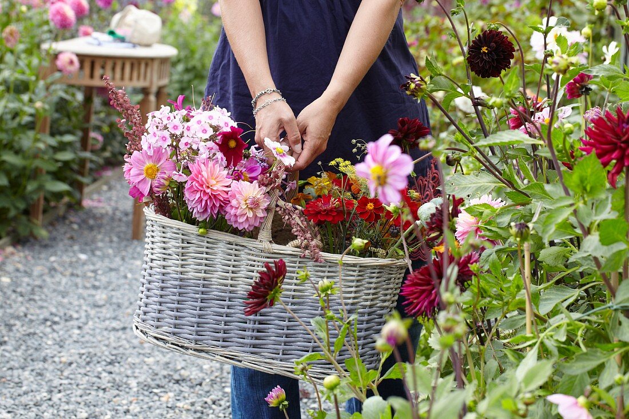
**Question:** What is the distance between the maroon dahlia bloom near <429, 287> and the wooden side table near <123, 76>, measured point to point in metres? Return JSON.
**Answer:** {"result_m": 3.0}

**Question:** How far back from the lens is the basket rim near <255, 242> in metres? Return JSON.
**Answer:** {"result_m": 1.8}

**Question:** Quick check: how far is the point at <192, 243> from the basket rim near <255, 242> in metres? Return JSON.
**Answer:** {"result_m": 0.1}

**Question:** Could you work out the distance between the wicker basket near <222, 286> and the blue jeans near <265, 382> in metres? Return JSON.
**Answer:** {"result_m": 0.4}

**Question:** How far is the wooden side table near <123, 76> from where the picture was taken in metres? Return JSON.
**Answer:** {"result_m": 4.3}

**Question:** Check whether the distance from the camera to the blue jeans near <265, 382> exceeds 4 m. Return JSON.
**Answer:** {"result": false}

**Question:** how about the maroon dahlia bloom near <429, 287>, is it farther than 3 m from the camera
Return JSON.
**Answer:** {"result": false}

